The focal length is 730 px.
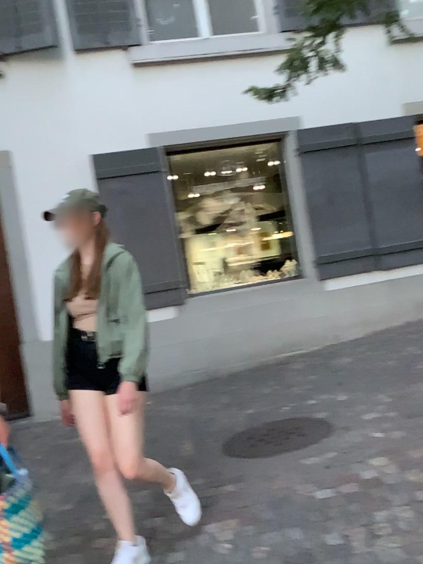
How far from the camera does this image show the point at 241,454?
4.40 meters

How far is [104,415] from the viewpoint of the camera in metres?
3.09

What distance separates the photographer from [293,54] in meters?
2.55

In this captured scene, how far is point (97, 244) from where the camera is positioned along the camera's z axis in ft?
10.3

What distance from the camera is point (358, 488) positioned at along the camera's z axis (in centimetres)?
354

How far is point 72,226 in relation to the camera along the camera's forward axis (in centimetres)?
312

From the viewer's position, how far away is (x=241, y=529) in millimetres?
3344

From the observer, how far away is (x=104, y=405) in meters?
3.09

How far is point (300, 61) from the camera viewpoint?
8.34 feet
